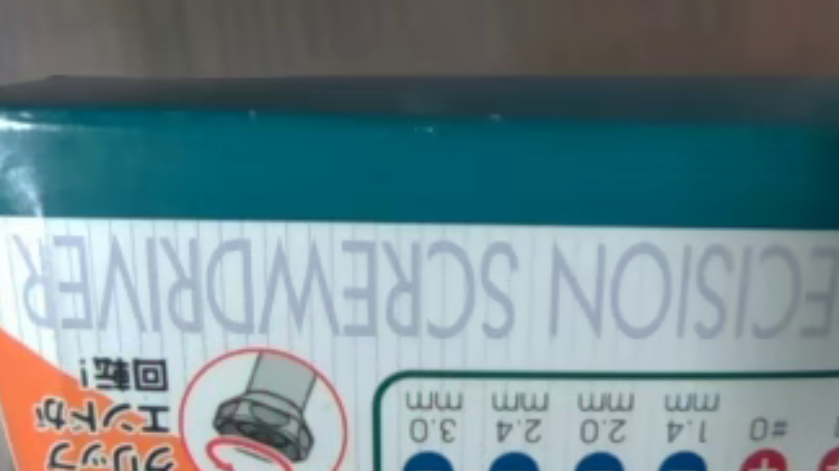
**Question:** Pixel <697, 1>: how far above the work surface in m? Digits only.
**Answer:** 0.000

